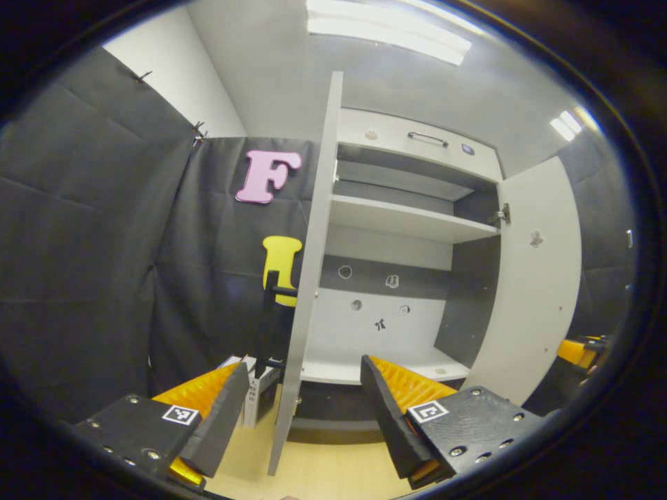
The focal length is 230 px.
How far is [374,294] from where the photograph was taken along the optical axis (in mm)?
322

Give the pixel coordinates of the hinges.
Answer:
(501, 215)

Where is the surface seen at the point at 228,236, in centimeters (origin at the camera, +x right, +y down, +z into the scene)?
(-19.3, -2.9, 37.6)

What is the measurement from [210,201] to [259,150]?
0.163 metres

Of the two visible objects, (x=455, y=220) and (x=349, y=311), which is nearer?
(x=455, y=220)

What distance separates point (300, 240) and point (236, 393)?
32.4 centimetres

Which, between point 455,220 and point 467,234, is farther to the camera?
point 467,234

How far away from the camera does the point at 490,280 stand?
0.231 metres

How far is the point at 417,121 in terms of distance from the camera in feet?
0.720

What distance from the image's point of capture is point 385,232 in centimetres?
32.4

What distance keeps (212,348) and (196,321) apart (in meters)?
0.070

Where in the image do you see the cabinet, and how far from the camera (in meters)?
(407,219), 0.234 meters

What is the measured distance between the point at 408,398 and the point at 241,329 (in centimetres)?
36.1

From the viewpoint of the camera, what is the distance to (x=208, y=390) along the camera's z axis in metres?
0.082

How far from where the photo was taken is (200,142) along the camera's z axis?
382 millimetres

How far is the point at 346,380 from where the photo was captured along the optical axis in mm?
213

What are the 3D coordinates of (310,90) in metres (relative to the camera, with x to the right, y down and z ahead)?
(-0.060, -0.748, 0.689)

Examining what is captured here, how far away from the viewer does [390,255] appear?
0.327 meters
